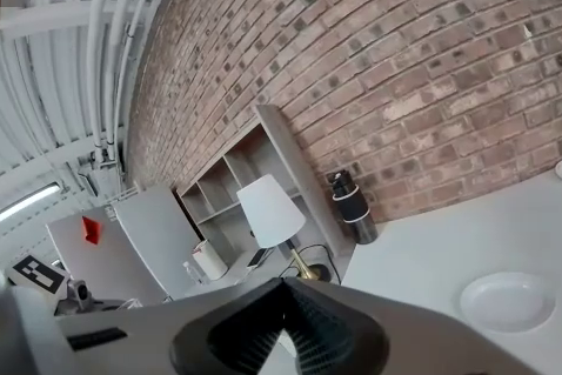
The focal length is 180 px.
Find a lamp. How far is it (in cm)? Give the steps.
Position in the image: (274, 218)
Endpoints: (258, 245), (303, 225)
Size in pixels = √((303 - 258)² + (245 - 225)²) = 49 px
Physical size ≈ 13.6 cm
Depth = focal length · physical size / size in pixels = 180 · 13.6 / 49 = 50.0 cm
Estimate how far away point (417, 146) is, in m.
0.45
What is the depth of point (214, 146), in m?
0.94
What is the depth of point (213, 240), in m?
1.15
